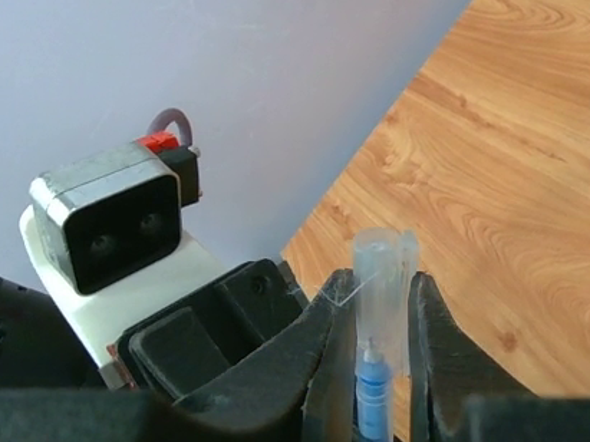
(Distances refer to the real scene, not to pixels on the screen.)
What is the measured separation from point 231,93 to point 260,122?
0.148 feet

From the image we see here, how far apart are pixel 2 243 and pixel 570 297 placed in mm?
561

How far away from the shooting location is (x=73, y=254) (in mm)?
215

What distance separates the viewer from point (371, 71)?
717 millimetres

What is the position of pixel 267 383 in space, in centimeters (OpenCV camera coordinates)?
(-0.3, 2.2, 8.5)

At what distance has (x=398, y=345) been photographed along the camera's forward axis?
0.491 feet

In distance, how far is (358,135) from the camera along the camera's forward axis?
74.6 centimetres

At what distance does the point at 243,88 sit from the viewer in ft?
2.261

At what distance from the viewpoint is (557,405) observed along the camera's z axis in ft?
0.105

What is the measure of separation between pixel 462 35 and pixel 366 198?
8.39 inches

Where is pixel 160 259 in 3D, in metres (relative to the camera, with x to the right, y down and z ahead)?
(-0.049, 0.014, 0.244)

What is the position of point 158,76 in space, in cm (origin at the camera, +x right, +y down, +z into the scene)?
(-13.4, -14.7, 66.1)

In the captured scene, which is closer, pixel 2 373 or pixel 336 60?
pixel 2 373

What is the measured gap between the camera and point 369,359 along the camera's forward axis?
0.495 ft

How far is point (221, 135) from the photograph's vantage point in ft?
2.309

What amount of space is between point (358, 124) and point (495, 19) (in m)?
0.202

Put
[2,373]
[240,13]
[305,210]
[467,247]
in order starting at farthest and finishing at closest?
[305,210], [240,13], [467,247], [2,373]

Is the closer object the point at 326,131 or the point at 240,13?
the point at 240,13

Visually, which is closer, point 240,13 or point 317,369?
point 317,369

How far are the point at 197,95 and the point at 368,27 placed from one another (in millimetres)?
203

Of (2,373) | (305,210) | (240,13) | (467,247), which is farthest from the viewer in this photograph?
(305,210)

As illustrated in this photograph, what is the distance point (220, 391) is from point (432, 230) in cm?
48.3

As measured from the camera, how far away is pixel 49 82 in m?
0.638
